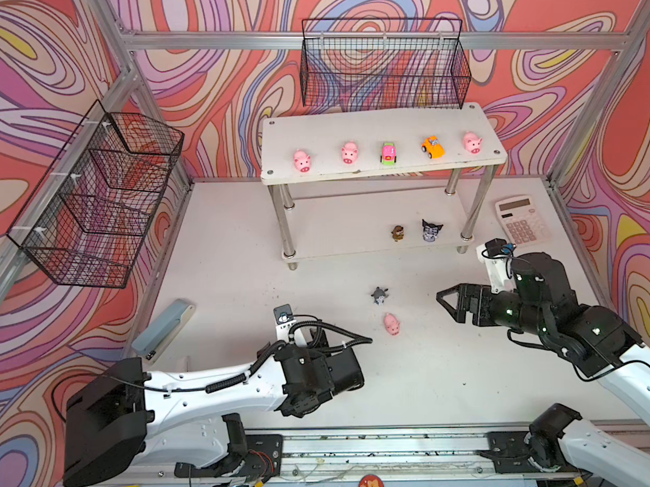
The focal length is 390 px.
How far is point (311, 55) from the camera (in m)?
0.97
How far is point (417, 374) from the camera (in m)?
0.85
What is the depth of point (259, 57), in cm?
96.6
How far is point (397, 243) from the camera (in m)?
1.00
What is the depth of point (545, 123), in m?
1.13
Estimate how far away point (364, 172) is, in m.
0.76
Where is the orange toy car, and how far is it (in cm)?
(430, 146), 77.7 cm
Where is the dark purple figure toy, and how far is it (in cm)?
(430, 230), 95.9 cm
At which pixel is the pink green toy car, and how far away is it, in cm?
(388, 157), 74.9 cm
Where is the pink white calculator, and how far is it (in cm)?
(521, 220), 110.4 cm
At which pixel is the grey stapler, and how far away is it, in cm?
(161, 333), 85.6 cm
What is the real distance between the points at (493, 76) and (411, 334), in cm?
69.7
